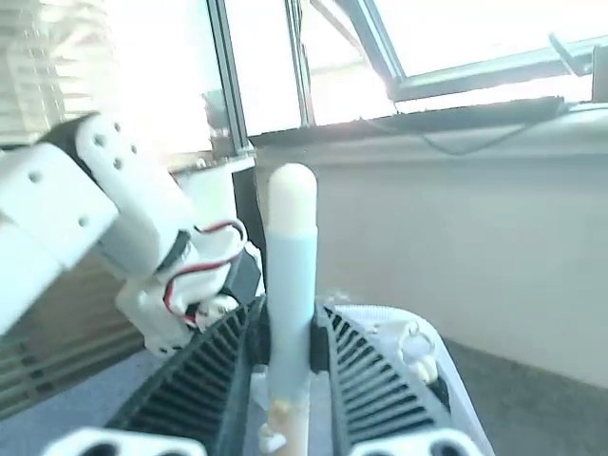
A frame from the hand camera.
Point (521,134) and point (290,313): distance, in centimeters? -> Approx. 35.9 centimeters
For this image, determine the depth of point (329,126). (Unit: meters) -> Approx. 0.537 meters
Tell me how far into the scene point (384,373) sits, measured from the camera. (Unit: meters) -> Approx. 0.096 meters
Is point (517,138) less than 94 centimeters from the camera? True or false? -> True
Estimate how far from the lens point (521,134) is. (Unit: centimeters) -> Approx. 39.9 centimeters
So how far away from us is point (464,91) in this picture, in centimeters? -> Approx. 78.2 centimeters
